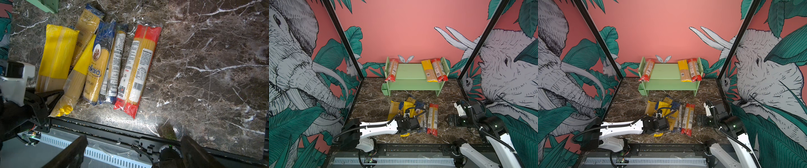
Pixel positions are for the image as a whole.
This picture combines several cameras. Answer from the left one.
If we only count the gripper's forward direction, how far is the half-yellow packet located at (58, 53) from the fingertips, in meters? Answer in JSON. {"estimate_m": 0.24}
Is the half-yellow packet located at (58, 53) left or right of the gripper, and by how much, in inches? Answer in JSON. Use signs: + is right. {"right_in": -9}
